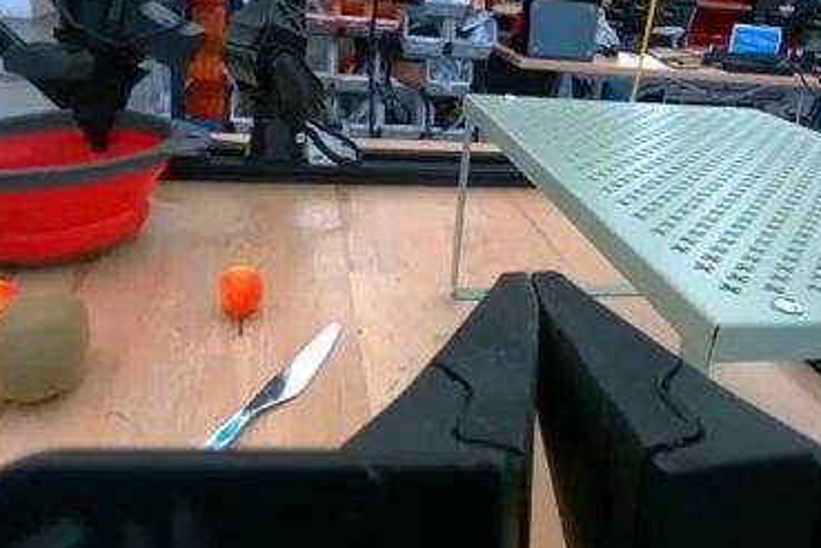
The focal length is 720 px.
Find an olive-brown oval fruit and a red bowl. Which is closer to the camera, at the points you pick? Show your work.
Olive-brown oval fruit: at (36, 341), depth ~ 36.3 cm
Red bowl: at (36, 199), depth ~ 48.7 cm
Compare the depths: 36.3 < 48.7
Closer: olive-brown oval fruit
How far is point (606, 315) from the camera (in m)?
0.087
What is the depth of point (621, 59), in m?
2.527
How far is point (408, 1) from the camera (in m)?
2.391
